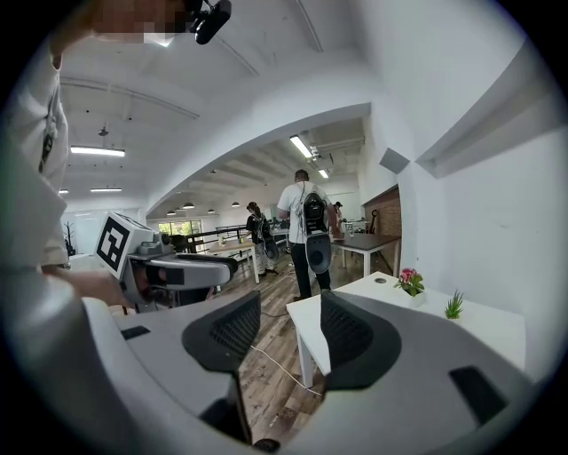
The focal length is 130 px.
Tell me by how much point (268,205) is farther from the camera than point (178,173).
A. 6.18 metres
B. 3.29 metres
B
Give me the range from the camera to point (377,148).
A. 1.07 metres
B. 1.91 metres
A
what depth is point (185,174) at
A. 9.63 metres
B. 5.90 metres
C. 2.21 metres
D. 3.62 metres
C
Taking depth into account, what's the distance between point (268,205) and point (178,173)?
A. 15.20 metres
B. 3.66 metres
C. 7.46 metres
B
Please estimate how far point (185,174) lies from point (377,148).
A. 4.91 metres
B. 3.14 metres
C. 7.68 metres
B
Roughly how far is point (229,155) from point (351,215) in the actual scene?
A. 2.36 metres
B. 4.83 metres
B
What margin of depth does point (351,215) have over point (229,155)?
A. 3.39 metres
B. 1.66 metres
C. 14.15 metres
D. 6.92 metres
A
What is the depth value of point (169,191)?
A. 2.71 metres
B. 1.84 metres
A
